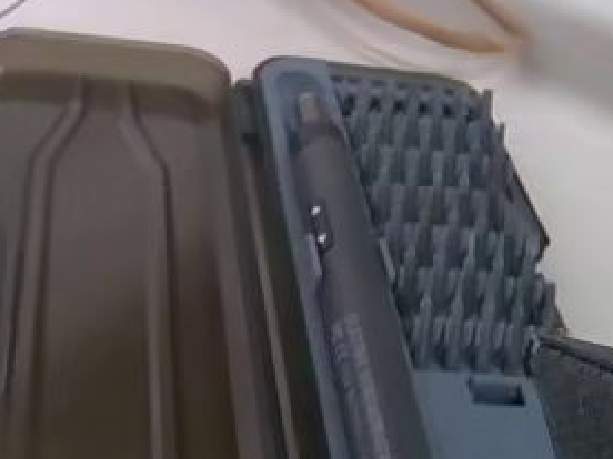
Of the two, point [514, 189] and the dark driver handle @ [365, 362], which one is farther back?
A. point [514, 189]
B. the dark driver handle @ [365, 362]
A
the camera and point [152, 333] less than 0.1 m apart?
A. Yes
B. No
B
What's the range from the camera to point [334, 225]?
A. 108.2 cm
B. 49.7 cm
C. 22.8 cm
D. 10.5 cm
C
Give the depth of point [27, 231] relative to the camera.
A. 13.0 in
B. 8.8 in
B
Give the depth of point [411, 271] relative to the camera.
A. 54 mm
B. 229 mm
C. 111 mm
B
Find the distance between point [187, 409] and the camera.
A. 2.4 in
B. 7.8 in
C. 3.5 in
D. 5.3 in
B
